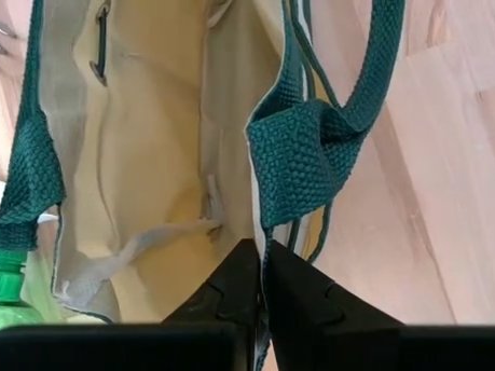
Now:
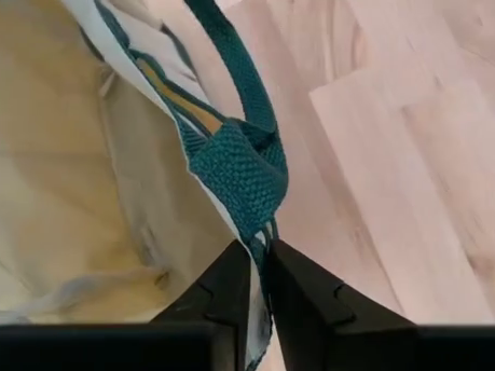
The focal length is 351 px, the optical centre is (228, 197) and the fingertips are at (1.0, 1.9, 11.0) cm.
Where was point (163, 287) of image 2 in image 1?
[213, 240]
